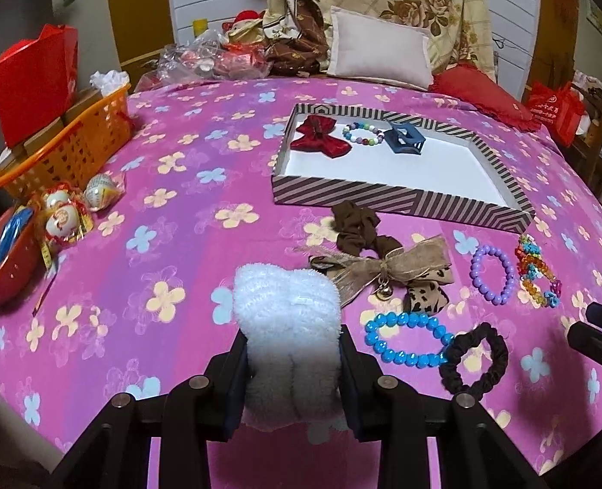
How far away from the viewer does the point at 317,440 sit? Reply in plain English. Roughly 135 mm from the viewpoint.
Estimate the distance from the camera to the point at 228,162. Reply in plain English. It's 341 mm away.
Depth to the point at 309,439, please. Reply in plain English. It's roughly 135 mm from the lens.
